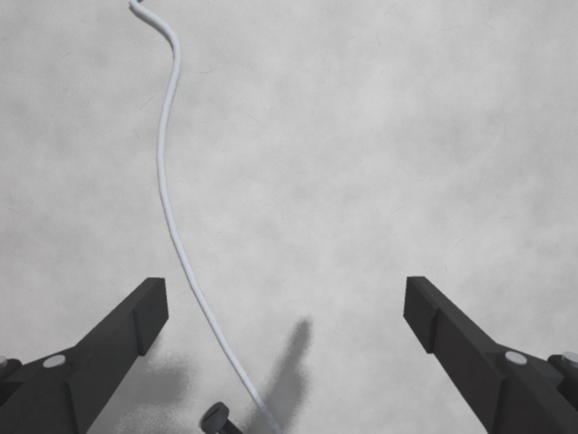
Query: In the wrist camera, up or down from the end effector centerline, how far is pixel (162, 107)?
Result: Up by 8.6 cm.
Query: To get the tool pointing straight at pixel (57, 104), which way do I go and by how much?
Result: Left by 15.1 cm and up by 8.8 cm.
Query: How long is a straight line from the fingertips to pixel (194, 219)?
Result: Approximately 12.0 cm.
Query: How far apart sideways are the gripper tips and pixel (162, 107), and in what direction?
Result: Left by 8.2 cm.
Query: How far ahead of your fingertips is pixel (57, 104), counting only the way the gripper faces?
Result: Approximately 9.9 cm.
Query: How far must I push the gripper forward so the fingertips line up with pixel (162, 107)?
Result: Approximately 10.0 cm.
